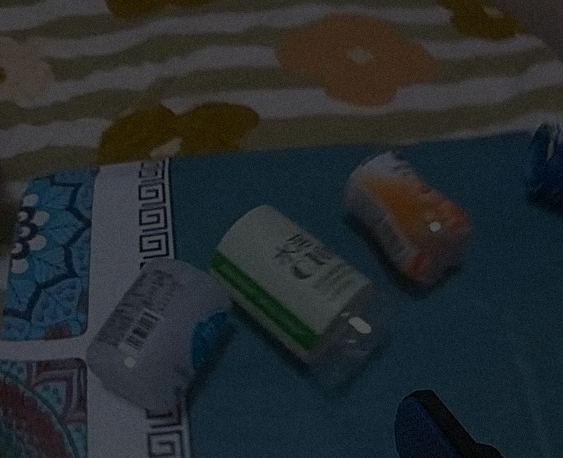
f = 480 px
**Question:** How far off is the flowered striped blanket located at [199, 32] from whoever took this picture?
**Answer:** 84.3 centimeters.

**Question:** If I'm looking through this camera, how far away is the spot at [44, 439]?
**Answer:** 25.0 centimeters.

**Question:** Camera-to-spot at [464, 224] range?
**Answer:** 30.7 centimeters.

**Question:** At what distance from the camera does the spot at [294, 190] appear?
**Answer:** 38.6 centimeters.

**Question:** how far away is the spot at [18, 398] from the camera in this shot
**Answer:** 26.0 centimeters.

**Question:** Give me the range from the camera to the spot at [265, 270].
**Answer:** 27.2 centimeters.

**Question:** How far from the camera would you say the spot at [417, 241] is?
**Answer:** 30.3 centimeters.

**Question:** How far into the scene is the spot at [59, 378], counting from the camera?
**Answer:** 27.7 centimeters.

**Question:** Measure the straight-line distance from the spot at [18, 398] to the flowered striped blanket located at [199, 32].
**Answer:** 75.5 centimeters.

